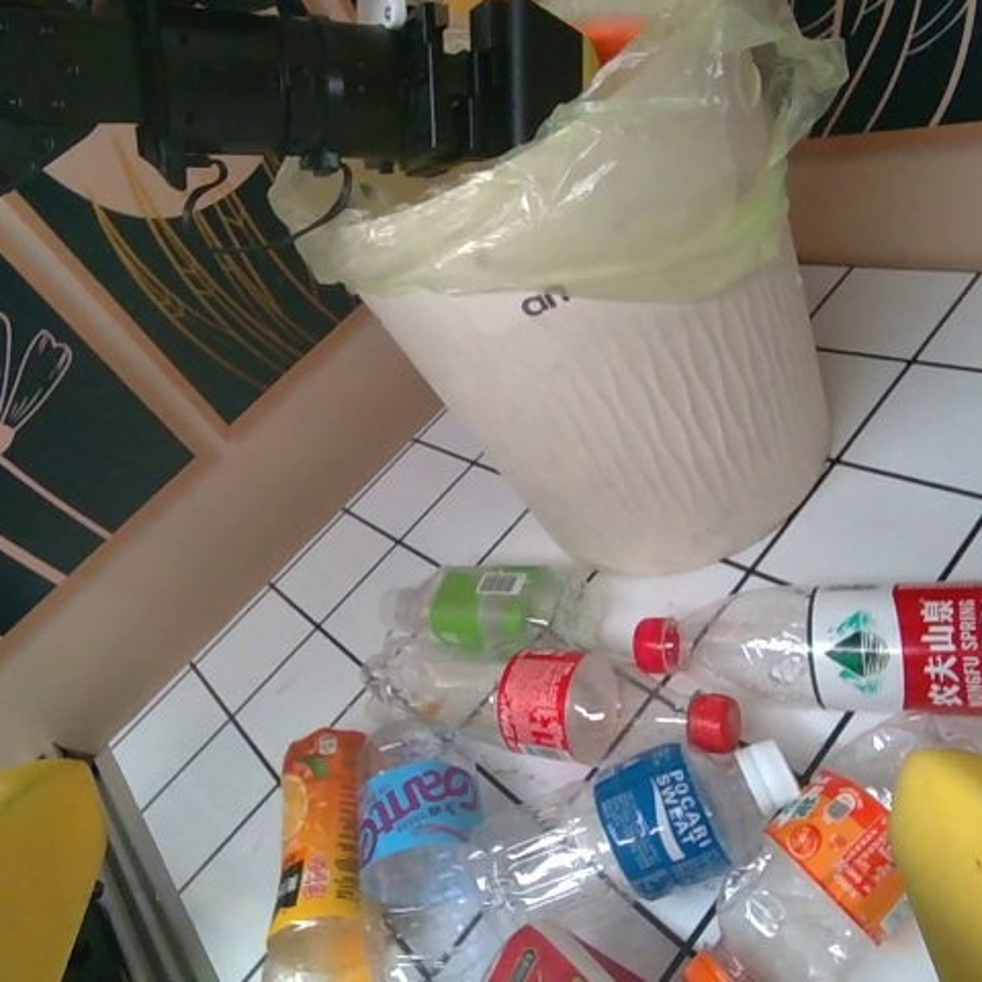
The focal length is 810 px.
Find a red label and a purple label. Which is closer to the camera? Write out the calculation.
Red label: pixel (964, 635), depth ~ 35.4 cm
Purple label: pixel (424, 802), depth ~ 42.6 cm
Depths: 35.4 < 42.6
Closer: red label
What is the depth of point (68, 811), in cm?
8.6
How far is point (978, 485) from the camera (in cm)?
46.9
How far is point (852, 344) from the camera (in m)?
0.60
